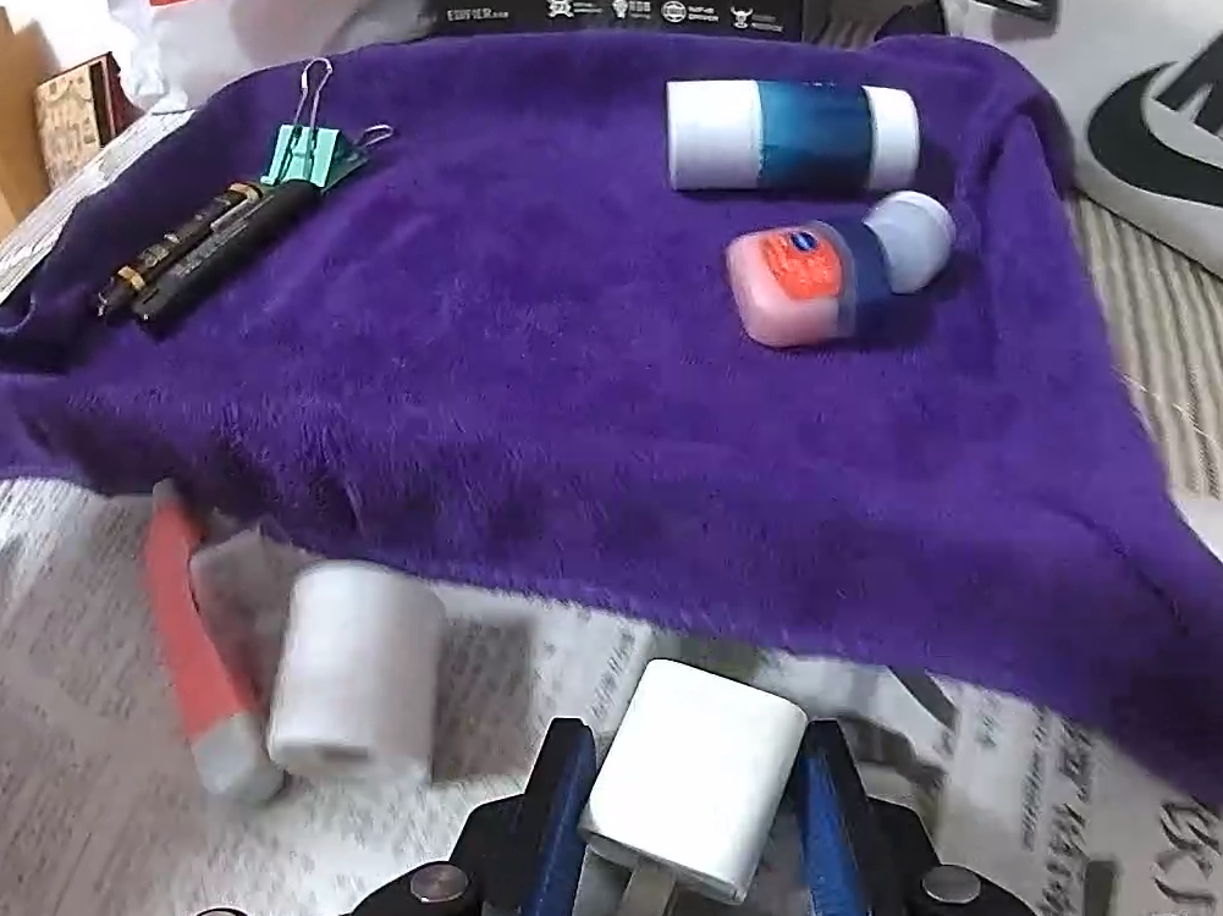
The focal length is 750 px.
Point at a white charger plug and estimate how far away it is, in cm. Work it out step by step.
Position in the image: (692, 795)
Edge pixels: (591, 790), (763, 851)
Span in the image = √((763 − 591)² + (851 − 790)²) = 182 px
Actual span ≈ 2.6 cm
Depth = focal length × actual span / span in the image = 750 × 2.6 / 182 = 10.7 cm
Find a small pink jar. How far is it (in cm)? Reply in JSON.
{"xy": [789, 282], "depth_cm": 16.5}
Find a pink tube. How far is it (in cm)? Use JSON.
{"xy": [193, 649], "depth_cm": 12.6}
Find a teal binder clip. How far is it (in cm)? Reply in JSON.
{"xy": [309, 154], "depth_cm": 22.7}
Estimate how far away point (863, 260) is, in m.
0.166
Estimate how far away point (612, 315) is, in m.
0.186
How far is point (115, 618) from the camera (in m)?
0.143
